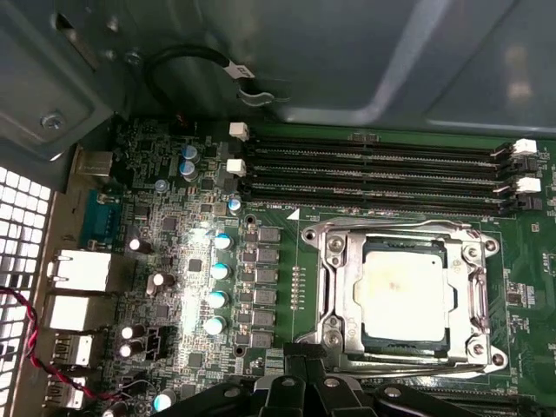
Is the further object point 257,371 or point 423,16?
point 257,371

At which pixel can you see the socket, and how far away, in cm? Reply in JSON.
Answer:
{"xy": [339, 300], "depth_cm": 16.8}

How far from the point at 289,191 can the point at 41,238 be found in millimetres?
116

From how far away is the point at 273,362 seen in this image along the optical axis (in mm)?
167

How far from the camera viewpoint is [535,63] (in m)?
0.14

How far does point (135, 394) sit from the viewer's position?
159mm

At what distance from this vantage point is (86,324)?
14.8cm

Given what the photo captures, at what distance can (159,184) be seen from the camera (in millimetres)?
185

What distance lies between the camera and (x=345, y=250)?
6.87 inches

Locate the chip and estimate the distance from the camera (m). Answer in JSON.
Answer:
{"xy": [405, 289], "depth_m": 0.167}

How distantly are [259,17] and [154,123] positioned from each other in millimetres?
96

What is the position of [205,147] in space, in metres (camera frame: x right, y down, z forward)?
(-0.040, -0.037, 0.192)

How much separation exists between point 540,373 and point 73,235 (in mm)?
235

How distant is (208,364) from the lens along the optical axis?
16.8cm

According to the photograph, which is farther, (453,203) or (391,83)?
(453,203)

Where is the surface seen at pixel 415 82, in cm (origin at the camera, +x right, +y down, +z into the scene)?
(6.2, -5.9, 15.3)

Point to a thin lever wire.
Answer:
(401, 225)

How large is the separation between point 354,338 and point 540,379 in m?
0.09

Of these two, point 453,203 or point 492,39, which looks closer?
point 492,39

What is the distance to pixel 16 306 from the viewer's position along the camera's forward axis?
5.22 inches
